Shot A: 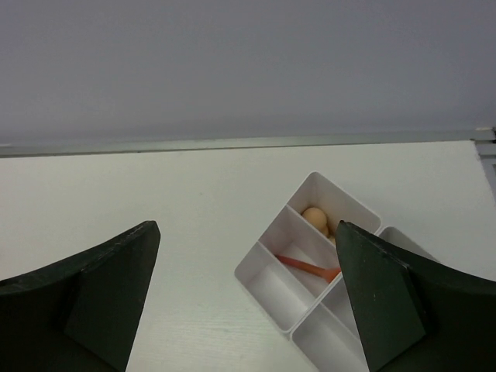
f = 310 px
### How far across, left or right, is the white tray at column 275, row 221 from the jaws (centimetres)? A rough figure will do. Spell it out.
Right by three centimetres

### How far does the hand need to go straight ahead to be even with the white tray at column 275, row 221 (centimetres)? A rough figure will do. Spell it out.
Twelve centimetres

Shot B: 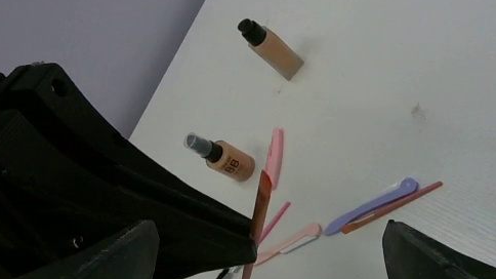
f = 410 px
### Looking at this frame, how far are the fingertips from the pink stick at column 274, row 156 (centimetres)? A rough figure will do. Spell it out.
Thirty-four centimetres

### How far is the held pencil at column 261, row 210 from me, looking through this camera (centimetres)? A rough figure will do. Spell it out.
Twenty centimetres

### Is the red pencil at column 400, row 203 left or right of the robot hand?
Right

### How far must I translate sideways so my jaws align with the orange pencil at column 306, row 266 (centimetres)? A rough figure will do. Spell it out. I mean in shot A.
Right by eight centimetres

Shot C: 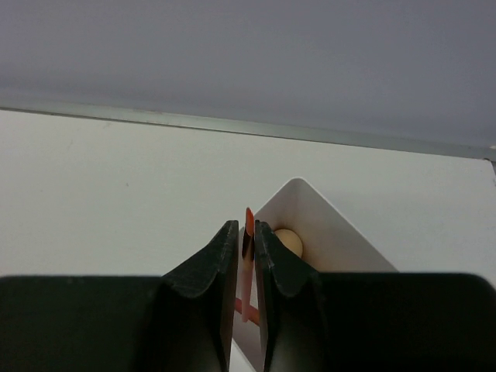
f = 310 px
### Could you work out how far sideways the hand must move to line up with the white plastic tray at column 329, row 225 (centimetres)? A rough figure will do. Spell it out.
Right by six centimetres

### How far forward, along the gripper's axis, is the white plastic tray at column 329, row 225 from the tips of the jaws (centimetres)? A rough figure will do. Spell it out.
Three centimetres

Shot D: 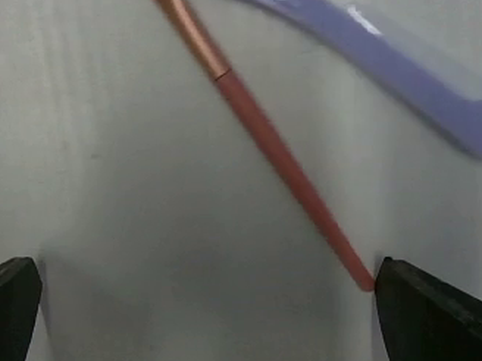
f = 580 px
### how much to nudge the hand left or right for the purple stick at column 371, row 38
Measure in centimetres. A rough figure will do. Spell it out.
Right by four centimetres

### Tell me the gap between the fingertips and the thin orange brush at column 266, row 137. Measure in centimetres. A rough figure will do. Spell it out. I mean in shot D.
Four centimetres

